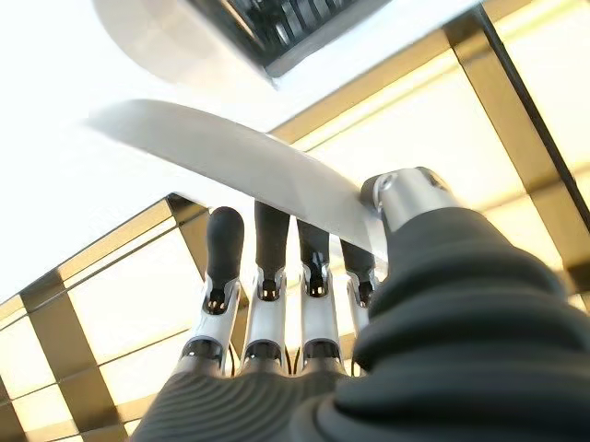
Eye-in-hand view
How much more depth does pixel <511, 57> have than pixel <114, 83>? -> Approx. 112 millimetres
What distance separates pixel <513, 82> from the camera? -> Approx. 388 millimetres
